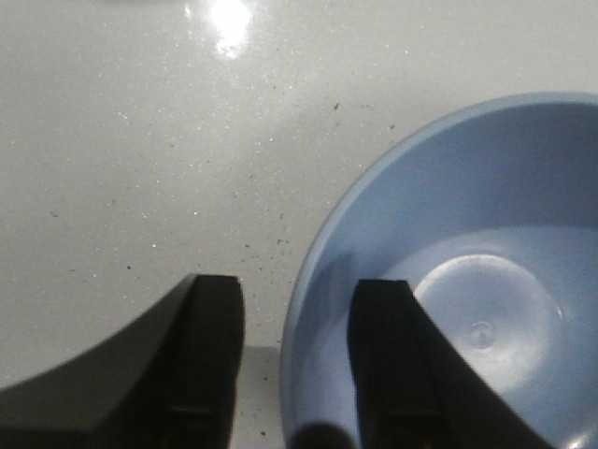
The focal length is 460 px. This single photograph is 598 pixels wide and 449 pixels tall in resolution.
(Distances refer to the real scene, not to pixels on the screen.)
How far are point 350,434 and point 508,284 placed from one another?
0.08m

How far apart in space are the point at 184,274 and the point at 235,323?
0.244 ft

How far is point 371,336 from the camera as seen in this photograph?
0.09 meters

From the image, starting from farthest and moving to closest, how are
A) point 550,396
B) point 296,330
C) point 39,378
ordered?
point 550,396
point 296,330
point 39,378

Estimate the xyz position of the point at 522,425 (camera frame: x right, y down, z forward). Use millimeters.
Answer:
(34, 33, 70)

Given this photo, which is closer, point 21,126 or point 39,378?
point 39,378

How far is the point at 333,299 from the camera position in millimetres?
134

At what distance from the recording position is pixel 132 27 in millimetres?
175

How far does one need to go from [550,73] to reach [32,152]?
195 millimetres

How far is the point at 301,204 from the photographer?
0.552 ft

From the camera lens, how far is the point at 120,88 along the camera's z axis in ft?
0.57

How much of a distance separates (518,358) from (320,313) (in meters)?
0.08

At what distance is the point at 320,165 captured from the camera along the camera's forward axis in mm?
170

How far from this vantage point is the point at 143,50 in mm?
174

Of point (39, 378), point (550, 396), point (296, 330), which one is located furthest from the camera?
point (550, 396)

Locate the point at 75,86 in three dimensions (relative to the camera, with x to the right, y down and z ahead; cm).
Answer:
(-8.4, -4.4, 17.3)

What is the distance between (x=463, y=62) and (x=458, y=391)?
133mm

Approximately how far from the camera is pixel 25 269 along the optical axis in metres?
0.17

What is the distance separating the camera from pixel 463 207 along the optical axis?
150mm

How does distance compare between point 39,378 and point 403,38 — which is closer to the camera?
point 39,378

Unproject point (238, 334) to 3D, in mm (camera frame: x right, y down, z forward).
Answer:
(-13, 28, 97)

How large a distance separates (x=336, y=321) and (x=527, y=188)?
0.239ft
